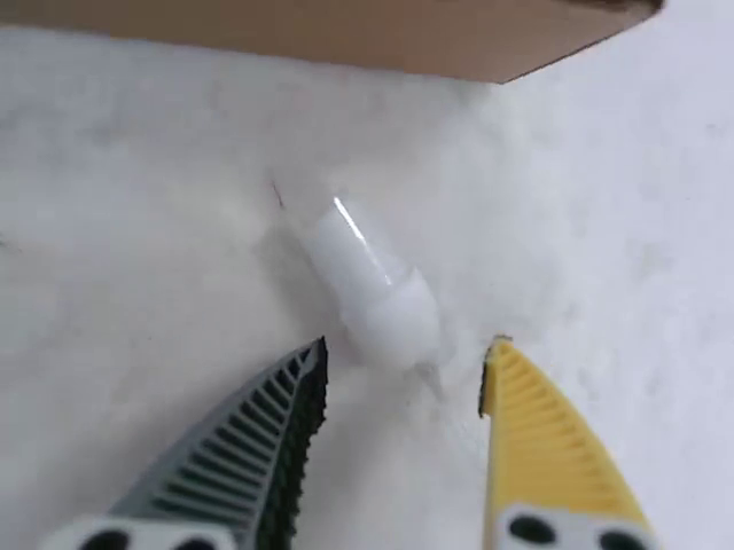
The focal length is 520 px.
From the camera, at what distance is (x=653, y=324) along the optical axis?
0.182 meters

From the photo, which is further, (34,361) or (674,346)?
(674,346)

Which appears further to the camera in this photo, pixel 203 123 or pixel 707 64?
pixel 707 64

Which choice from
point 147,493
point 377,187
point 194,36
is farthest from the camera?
point 377,187

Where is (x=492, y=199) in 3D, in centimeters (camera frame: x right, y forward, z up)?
(3.9, 16.0, 2.4)

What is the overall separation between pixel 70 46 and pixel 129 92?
0.016 metres

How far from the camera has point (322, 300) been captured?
14.4cm

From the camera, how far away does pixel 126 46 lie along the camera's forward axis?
0.127 m

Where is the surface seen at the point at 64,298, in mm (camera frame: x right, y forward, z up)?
(-72, 123, -5)

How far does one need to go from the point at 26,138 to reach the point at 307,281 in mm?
74

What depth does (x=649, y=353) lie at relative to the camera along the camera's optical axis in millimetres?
182

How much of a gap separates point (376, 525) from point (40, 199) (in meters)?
0.122

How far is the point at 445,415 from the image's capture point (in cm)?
15.7

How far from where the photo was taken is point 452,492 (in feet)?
0.512

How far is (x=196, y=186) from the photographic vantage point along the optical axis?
0.435ft

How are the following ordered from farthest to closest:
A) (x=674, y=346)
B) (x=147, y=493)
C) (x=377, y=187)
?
1. (x=674, y=346)
2. (x=377, y=187)
3. (x=147, y=493)

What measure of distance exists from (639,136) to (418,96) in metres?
0.083

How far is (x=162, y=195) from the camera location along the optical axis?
130 mm

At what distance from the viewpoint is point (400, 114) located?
5.91 inches

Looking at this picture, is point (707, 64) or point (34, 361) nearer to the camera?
point (34, 361)

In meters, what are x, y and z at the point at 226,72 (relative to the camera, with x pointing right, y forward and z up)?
(-0.037, 0.135, 0.053)

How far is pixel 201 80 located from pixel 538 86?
10.2cm
